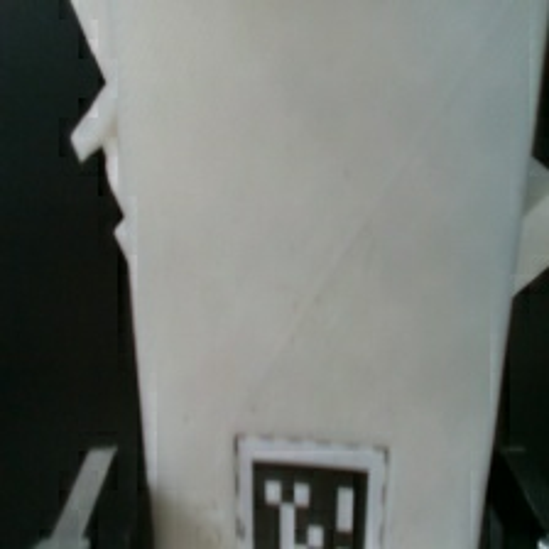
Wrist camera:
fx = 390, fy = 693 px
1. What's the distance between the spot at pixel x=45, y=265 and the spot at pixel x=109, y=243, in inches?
1.8 in
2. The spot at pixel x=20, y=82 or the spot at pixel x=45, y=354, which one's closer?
the spot at pixel x=20, y=82
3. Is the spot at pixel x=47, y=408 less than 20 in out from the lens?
yep
